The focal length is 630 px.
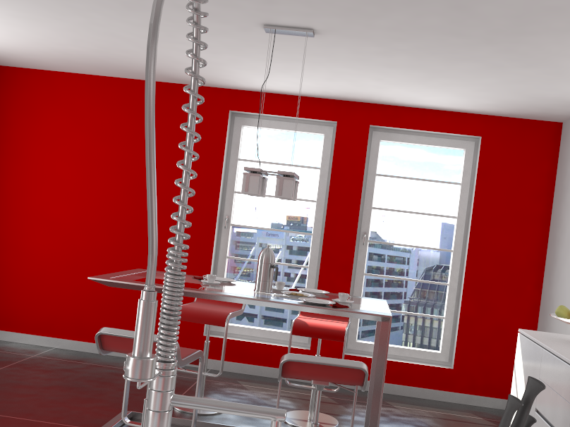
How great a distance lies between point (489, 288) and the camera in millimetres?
5508

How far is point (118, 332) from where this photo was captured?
2.87 metres

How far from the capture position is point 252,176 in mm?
3690

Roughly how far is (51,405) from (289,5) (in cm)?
306

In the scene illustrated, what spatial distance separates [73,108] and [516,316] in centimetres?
451

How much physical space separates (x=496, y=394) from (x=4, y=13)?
16.1ft

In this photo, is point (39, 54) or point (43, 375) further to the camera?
point (39, 54)

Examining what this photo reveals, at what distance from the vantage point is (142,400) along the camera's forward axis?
4624mm

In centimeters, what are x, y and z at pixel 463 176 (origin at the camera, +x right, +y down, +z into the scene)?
(163, -34, 567)

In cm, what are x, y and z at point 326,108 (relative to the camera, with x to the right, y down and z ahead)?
(38, -95, 573)

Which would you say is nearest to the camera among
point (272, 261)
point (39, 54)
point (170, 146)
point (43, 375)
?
point (272, 261)

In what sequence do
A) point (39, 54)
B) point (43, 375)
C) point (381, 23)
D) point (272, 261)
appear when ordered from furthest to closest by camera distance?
point (39, 54), point (43, 375), point (272, 261), point (381, 23)

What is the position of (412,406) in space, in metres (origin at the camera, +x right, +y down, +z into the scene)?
(1.08, 1.64, 5.22)

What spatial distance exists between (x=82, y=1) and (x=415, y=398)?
413cm

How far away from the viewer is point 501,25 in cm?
330

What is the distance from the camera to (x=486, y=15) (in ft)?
10.4

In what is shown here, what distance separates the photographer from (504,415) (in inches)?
43.5

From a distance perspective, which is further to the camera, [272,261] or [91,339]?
[91,339]

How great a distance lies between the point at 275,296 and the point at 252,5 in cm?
163

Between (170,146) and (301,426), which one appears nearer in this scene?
(301,426)

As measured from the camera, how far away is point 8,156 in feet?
20.0

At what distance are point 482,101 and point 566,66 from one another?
48.7 inches

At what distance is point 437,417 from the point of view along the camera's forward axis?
4.99 meters
